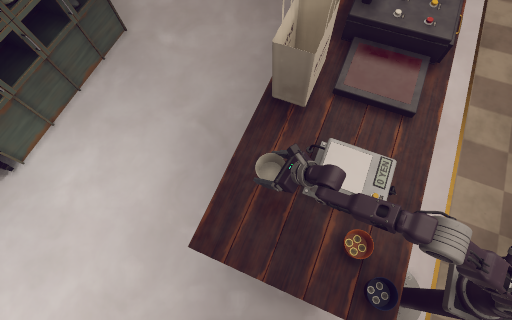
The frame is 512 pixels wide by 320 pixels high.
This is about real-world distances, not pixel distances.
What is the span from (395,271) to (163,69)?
87.68 inches

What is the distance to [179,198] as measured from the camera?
6.434ft

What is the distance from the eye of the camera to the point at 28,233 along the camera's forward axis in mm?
1918

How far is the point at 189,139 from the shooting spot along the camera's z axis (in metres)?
2.133

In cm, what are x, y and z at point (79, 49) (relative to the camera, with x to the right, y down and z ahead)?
(-137.9, -86.3, 223.4)

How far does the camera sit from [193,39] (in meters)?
2.512

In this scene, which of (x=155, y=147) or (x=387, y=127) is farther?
(x=155, y=147)

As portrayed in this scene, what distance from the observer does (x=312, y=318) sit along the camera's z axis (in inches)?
64.86

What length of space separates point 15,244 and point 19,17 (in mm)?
1443

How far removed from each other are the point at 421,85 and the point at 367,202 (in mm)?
770

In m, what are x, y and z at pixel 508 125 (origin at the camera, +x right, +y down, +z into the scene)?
(1.813, -0.248, 2.052)

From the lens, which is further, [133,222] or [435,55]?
[133,222]

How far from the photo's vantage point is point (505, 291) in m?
0.566

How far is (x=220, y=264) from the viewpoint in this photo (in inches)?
70.24

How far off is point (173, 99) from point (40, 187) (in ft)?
3.731

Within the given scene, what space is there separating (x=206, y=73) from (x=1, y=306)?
81.59 inches

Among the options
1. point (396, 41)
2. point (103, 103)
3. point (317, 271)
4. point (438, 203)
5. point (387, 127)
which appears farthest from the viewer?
point (103, 103)

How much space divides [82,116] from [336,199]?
90.07 inches

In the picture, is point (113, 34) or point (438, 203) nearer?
point (438, 203)

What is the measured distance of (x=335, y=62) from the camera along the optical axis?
4.015ft

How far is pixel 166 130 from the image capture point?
7.126 ft

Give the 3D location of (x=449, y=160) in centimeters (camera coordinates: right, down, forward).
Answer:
(133.6, 0.3, 197.3)

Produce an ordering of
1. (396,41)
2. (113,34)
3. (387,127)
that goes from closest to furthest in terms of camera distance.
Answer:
1. (387,127)
2. (396,41)
3. (113,34)
